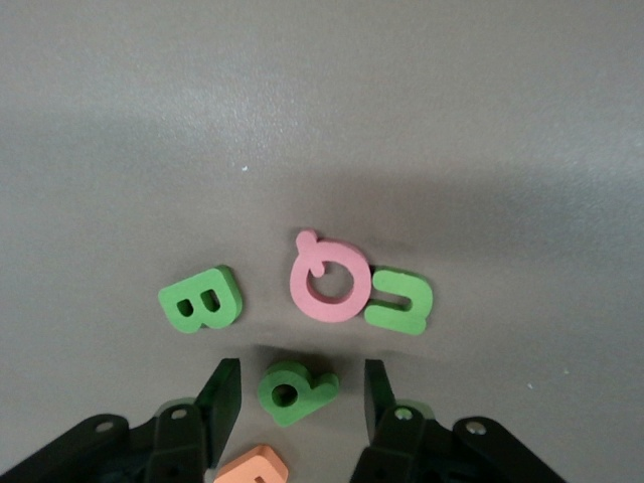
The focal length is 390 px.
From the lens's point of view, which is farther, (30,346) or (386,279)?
(30,346)

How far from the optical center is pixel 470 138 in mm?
143

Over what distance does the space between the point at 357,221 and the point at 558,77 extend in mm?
87

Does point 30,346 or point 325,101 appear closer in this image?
point 325,101

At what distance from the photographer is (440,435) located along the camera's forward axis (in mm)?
112

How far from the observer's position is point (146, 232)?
6.51 inches

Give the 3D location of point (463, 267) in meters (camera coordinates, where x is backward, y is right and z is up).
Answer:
(-0.153, 0.054, -0.008)

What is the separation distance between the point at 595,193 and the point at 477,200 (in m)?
0.04

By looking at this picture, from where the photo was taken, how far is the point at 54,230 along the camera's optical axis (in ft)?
0.56

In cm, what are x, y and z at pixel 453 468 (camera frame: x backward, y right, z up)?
(-10.2, 3.4, -5.9)

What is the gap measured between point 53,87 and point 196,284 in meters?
0.10

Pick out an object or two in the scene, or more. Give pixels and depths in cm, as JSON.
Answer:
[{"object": "pink letter", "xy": [328, 281], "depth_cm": 15.9}, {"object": "orange letter", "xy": [252, 467], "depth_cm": 17.6}]

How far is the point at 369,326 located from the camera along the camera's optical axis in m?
0.16

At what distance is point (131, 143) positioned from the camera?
15.8cm

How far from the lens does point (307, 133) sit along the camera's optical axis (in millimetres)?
149

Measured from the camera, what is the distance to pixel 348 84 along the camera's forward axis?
144mm

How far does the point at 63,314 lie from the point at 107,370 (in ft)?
0.11
